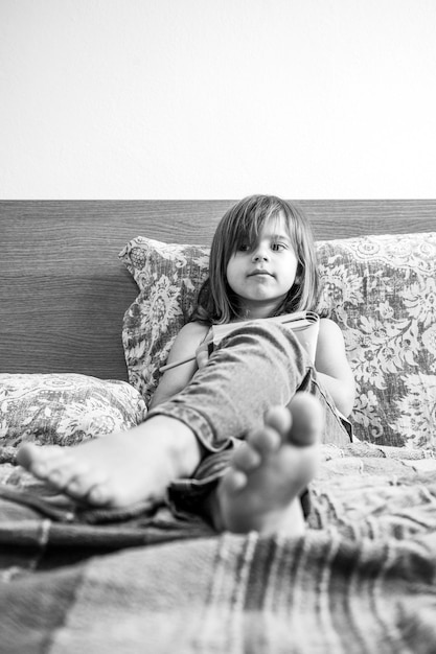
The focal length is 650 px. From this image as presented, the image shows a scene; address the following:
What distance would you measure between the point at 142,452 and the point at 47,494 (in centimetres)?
11

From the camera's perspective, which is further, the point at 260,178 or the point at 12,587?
the point at 260,178

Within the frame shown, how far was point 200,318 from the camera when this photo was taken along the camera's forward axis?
138cm

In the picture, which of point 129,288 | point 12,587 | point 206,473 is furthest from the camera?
point 129,288

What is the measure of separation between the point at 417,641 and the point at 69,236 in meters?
1.47

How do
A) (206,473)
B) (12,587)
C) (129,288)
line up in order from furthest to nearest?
(129,288)
(206,473)
(12,587)

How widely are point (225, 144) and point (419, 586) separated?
1524 millimetres

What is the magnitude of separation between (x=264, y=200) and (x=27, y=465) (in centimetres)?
100

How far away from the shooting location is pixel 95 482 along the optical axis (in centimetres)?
57

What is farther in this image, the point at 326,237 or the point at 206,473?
the point at 326,237

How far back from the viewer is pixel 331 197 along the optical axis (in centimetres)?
178

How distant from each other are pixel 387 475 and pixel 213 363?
0.86ft

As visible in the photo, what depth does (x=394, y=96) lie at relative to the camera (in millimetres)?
1799

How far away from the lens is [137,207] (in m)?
1.69

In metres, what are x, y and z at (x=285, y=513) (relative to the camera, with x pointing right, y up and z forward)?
(0.06, -0.16, 0.55)

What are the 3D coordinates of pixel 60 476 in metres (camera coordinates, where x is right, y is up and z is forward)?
(-0.14, -0.13, 0.56)

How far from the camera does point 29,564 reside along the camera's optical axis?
49 cm

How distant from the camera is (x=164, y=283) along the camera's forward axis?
1456 millimetres

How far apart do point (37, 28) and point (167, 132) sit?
479 mm

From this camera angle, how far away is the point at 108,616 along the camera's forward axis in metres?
0.39

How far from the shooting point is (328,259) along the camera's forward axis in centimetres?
143

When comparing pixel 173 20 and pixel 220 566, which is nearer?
pixel 220 566

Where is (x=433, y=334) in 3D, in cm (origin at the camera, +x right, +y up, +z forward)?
(43, -2, 131)
